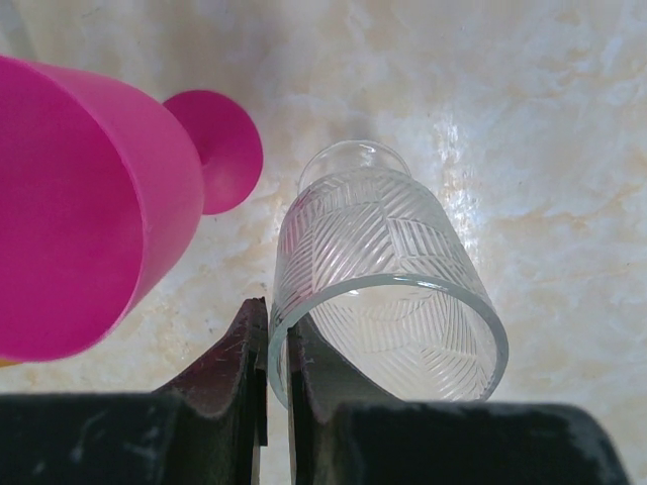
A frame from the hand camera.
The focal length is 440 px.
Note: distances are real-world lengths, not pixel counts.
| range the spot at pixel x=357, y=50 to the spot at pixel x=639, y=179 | 6.7 in |
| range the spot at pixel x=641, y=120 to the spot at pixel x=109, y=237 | 10.8 in |
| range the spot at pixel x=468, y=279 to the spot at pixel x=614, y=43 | 7.6 in |
